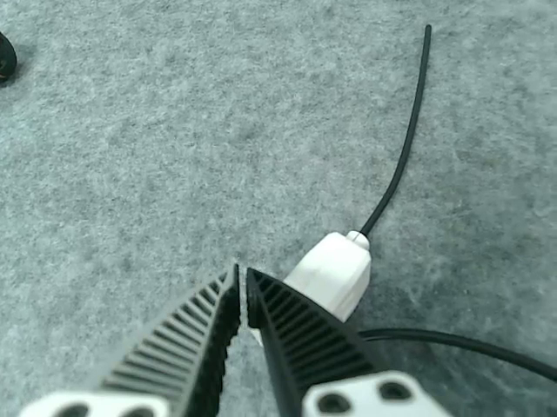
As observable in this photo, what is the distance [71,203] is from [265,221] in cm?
11.2

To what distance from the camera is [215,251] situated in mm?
212

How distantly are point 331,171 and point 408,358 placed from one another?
0.335ft

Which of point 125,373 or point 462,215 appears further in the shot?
point 462,215

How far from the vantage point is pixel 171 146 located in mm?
233

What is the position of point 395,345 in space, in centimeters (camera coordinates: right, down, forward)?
(5.7, 6.3, 18.1)

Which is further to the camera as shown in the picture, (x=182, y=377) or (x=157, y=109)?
(x=157, y=109)

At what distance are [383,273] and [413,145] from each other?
7.4 centimetres

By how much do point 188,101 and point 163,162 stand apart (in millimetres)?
43

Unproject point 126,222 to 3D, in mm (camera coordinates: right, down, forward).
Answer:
(-81, 9, 222)

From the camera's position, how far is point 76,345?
0.204 meters

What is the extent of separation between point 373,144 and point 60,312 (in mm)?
193

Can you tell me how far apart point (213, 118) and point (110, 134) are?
0.208 feet

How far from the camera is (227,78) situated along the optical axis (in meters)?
0.245

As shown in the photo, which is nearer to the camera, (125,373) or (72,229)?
(125,373)

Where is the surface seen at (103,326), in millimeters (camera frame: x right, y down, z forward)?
(-87, 62, 206)

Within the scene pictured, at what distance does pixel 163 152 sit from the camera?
0.233 meters

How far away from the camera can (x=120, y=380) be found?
3.33 inches

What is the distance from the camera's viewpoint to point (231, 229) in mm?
216

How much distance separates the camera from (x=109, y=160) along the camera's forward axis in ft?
0.765

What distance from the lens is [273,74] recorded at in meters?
0.243
